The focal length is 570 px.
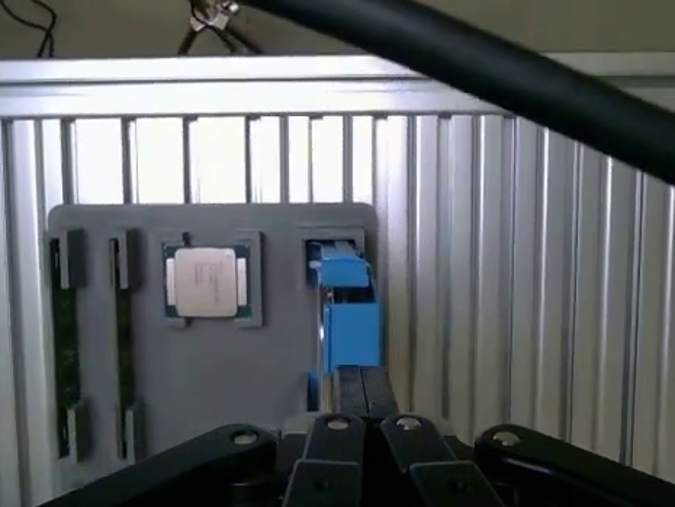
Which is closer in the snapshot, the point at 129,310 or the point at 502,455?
the point at 502,455

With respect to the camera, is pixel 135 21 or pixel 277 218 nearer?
pixel 277 218

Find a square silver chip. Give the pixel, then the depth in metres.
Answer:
(205, 281), 0.339 metres

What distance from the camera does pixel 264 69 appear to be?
1.134 feet

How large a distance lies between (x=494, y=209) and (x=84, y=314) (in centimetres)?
26.3

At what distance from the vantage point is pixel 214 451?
102 mm

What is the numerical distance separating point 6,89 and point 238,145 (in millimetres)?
150

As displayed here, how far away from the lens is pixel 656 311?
1.201 ft

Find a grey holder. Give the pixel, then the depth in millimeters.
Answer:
[273, 363], 358 millimeters

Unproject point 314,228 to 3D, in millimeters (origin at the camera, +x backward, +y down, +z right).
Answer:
(-343, -15, -14)

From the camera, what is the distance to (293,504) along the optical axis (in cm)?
8.2

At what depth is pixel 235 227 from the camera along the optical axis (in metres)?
0.349

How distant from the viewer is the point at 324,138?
0.353 m

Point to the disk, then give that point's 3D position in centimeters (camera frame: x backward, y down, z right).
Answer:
(346, 305), at (-19.6, 1.8, 0.3)

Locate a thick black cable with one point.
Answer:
[433, 31]

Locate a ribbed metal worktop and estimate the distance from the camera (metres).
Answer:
(577, 320), 0.365 metres

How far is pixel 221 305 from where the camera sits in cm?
34.1

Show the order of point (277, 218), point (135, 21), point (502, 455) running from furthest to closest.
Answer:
point (135, 21) > point (277, 218) > point (502, 455)

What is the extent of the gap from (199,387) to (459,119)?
0.233m

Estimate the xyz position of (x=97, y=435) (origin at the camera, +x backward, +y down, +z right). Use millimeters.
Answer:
(-355, 114, -151)

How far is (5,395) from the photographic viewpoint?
36.6 centimetres

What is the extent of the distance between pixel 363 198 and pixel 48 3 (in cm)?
115.3
